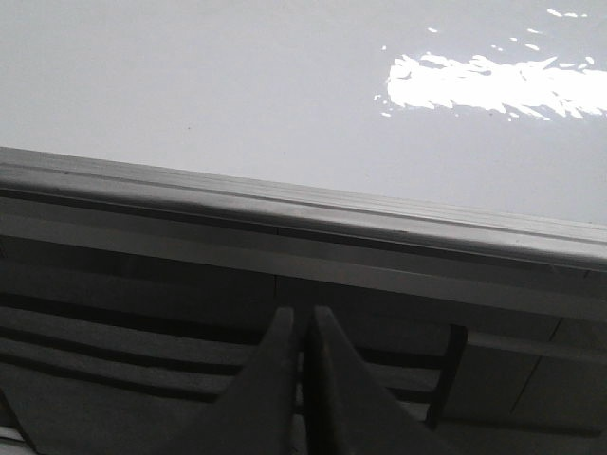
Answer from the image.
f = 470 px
> Judging from the image, how far is the spot at (574, 197) from the spot at (329, 208), in mm? Digits only.
122
> Work out how far the spot at (574, 197) is from the camera's viewpoint. (Unit: mm) Digits only.
235
> Does the spot at (223, 118) lie beyond 100 millimetres of the camera? Write 1 for yes and 0 for no.
1
